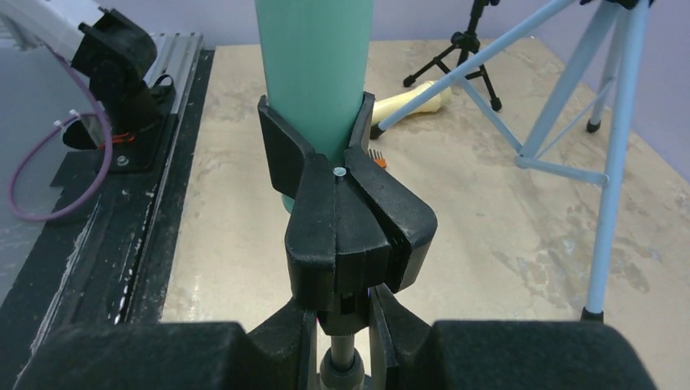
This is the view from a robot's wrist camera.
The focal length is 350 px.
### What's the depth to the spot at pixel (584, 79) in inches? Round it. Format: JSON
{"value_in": 27}

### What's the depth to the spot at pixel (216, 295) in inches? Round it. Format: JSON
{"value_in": 14}

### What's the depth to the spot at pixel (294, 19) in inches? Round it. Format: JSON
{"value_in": 4}

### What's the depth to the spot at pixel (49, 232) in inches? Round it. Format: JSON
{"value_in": 16}

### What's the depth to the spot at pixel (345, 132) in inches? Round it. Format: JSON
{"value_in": 5}

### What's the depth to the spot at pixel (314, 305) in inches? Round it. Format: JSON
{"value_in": 3}

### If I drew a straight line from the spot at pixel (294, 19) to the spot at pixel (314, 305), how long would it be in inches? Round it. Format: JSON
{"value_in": 3}

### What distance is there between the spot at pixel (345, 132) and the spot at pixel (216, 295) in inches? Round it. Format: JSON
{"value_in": 12}

